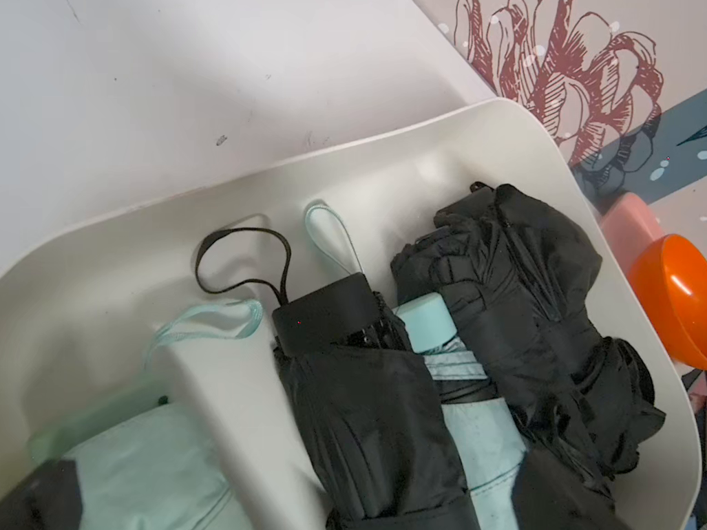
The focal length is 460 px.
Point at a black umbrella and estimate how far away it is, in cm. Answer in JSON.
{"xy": [487, 255], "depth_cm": 27.0}
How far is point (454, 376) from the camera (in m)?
0.245
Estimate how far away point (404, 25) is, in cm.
42.6
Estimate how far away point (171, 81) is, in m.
0.279
